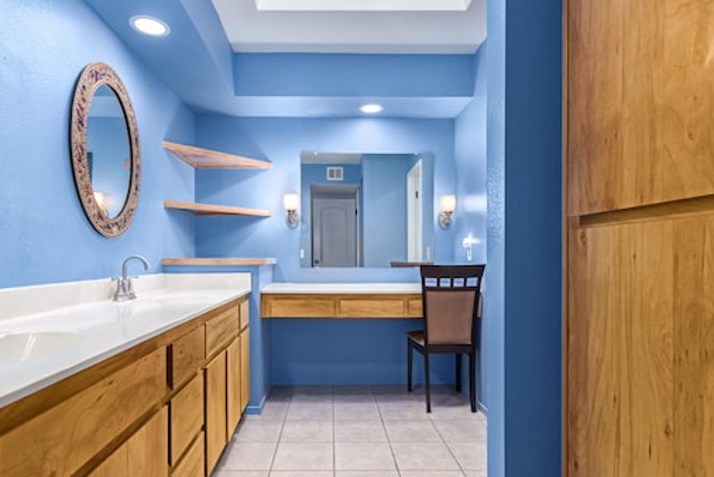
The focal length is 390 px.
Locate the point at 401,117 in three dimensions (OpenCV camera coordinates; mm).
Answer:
(372, -1043, 3511)

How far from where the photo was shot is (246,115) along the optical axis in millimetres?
3338

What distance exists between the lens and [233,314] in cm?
217

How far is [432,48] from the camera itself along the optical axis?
9.86 ft

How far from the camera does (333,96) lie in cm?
303

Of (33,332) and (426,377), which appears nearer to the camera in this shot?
(33,332)

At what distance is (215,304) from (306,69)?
2.04 meters

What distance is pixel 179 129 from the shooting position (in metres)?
2.96

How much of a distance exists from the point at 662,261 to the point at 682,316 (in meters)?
0.09

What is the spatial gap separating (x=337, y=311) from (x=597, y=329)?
215 centimetres

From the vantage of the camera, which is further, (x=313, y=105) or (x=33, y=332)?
(x=313, y=105)

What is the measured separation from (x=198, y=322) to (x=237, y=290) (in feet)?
3.41

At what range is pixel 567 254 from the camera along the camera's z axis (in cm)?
96

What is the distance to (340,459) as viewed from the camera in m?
2.05

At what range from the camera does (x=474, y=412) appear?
9.09 feet

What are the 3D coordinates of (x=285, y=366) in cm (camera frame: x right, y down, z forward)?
(-62, 110, 324)

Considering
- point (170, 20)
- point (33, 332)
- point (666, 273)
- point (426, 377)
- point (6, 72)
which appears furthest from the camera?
point (426, 377)

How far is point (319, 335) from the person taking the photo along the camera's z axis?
3.28 m

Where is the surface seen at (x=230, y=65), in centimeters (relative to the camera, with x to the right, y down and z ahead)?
(-93, -125, 287)

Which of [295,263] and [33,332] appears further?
[295,263]

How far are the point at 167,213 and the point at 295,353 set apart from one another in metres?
1.53

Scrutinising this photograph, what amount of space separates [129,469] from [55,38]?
1.68 meters

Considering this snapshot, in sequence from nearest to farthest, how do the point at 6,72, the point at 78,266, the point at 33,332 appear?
the point at 33,332 < the point at 6,72 < the point at 78,266
